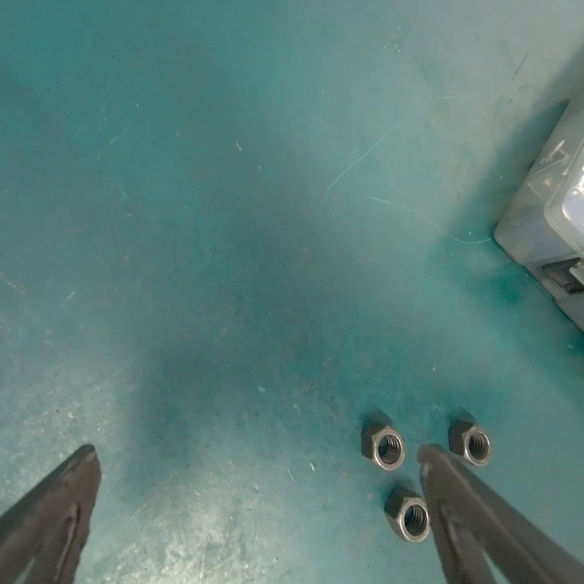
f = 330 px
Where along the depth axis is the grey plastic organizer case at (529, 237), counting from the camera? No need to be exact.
around 22 centimeters
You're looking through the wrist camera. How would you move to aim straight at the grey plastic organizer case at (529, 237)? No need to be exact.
right by 18 centimeters / up by 2 centimeters
